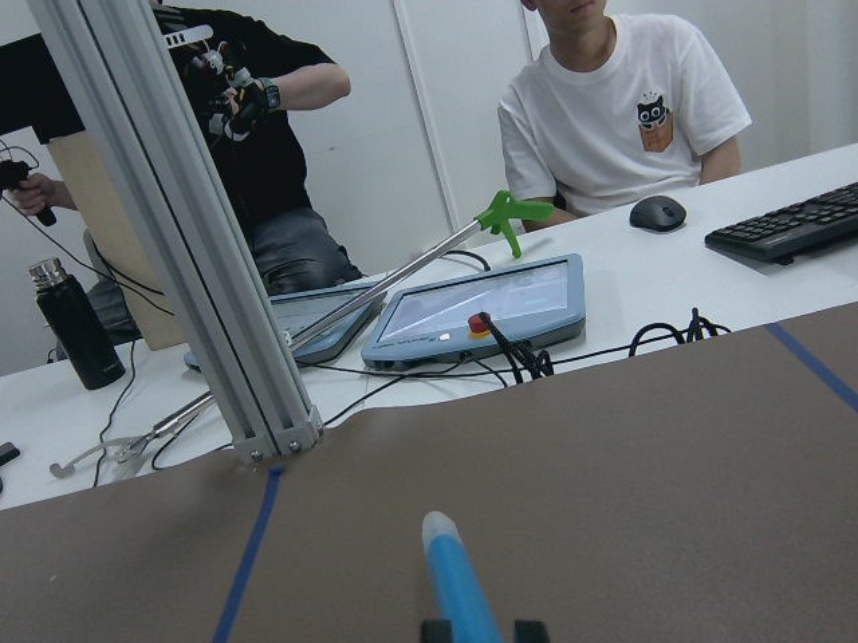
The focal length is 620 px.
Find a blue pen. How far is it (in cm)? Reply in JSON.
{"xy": [463, 603], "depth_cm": 21.6}
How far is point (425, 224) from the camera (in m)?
2.415
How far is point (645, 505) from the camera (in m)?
0.357
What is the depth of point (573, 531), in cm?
35.6
